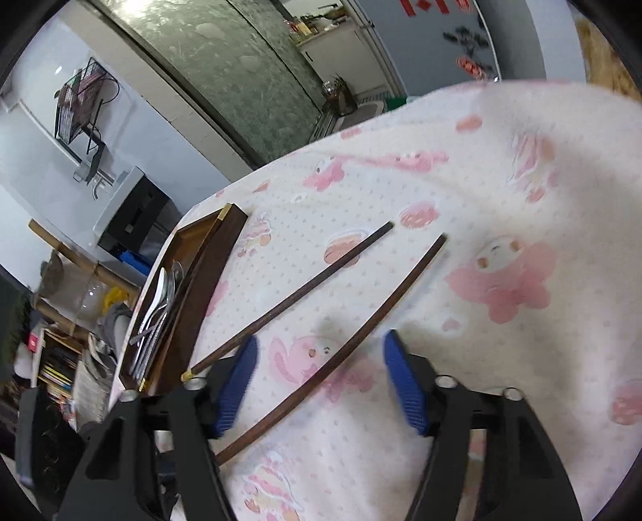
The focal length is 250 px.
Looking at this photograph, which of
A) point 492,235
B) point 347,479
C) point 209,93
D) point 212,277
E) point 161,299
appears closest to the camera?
point 347,479

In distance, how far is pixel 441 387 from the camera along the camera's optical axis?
0.071 metres

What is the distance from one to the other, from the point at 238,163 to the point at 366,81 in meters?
1.542

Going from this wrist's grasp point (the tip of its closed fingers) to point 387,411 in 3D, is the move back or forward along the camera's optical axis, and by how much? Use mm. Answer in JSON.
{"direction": "back", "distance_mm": 18}

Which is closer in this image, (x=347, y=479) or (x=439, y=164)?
(x=347, y=479)

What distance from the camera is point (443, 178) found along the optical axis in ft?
0.552

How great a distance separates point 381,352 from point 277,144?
130.2 cm

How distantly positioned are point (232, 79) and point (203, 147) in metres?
0.529

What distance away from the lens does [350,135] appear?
0.277 m

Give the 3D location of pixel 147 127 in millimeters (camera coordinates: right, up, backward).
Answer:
(-641, 532, -630)

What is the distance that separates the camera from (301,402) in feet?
0.457

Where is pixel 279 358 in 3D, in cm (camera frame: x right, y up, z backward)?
(-2.9, -6.3, -16.7)

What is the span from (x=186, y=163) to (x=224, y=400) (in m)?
0.987

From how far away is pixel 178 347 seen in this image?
0.712 feet

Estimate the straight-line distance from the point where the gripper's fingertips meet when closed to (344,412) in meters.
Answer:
0.046

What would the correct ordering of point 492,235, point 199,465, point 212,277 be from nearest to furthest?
point 199,465
point 492,235
point 212,277

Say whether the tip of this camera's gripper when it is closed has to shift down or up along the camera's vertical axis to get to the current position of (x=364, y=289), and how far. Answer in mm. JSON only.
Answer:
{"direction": "up", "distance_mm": 24}

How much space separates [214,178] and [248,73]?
0.740 metres

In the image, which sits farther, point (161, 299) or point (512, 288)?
point (161, 299)

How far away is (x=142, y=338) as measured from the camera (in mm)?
286

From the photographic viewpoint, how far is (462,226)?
14.0cm

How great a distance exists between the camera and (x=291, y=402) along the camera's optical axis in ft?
0.465

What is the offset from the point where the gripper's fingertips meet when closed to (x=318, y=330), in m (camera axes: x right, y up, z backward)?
(-0.002, -0.004, -0.034)

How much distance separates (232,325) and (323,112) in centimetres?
194.3

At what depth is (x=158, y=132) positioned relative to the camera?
25.69 inches

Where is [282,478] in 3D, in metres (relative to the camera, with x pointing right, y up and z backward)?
(-0.024, -0.133, -0.114)
